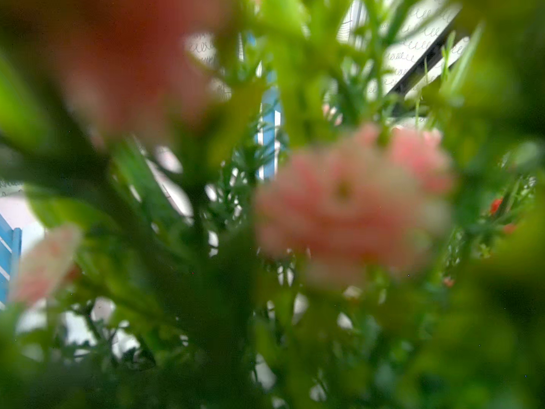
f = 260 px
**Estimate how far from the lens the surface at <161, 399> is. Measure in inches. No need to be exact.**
3

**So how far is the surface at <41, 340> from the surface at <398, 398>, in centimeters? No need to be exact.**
8

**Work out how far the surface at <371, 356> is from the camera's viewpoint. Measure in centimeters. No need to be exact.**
7

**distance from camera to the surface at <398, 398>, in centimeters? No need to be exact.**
6

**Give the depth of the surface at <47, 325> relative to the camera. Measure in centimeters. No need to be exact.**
5

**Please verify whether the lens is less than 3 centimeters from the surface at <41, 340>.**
no

